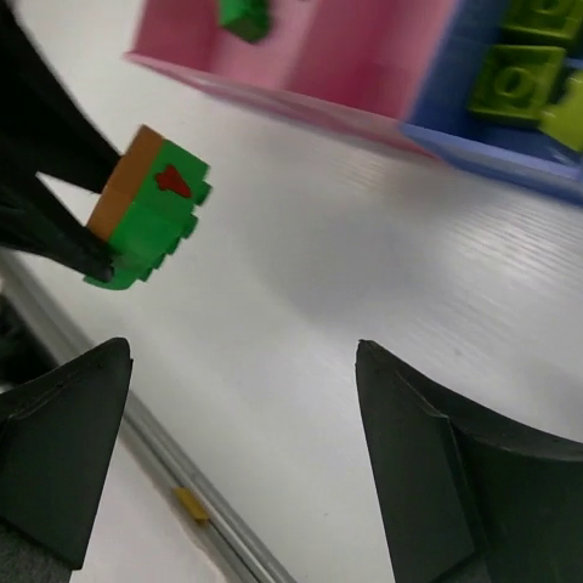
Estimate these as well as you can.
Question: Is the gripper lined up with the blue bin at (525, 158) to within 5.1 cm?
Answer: No.

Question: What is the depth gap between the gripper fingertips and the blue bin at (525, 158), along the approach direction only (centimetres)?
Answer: 6.6

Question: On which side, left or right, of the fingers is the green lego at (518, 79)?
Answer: right

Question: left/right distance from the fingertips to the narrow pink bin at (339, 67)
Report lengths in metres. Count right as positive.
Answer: +0.049

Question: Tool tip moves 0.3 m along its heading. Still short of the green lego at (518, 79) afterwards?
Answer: No.

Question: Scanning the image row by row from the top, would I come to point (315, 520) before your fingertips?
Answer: No.

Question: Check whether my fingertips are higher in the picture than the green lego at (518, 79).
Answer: No.

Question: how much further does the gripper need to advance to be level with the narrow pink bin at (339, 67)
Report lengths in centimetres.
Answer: 18.6

